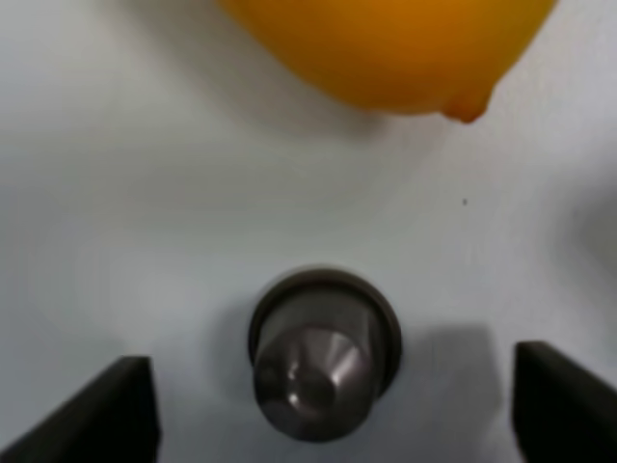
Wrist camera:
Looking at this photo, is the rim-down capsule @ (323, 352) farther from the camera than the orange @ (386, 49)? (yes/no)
Yes
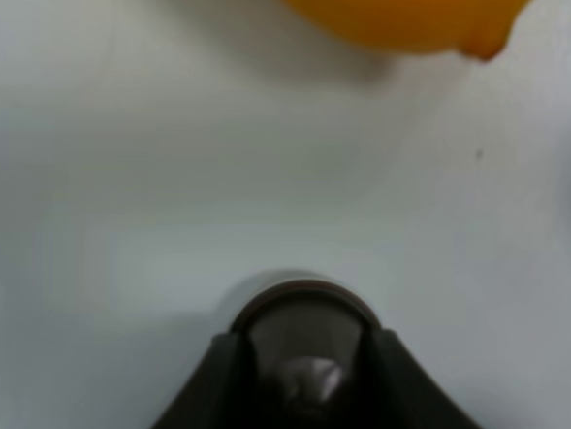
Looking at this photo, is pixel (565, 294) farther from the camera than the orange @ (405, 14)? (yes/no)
Yes
